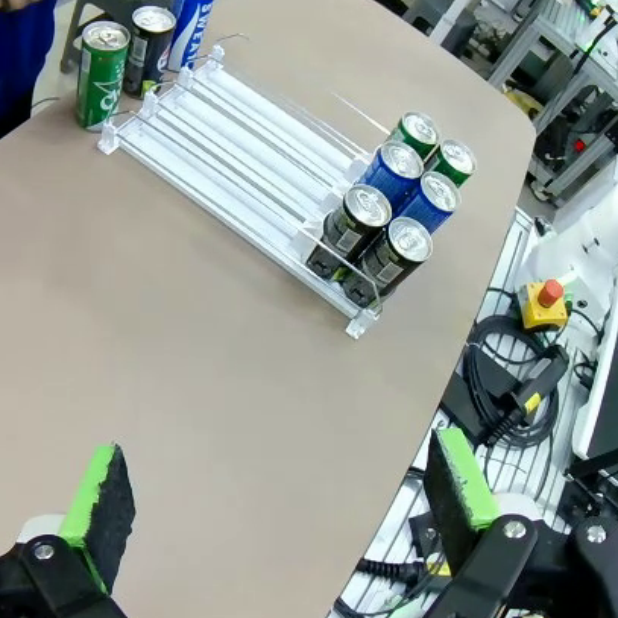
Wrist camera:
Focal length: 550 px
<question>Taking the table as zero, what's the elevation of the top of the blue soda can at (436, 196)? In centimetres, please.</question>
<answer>About 14.2 centimeters</answer>
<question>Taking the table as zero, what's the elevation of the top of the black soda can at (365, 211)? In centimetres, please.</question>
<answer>About 12.2 centimeters</answer>
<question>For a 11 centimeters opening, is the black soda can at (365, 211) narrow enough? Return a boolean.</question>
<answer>True</answer>
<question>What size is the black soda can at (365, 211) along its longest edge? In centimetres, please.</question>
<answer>About 11.5 centimeters</answer>
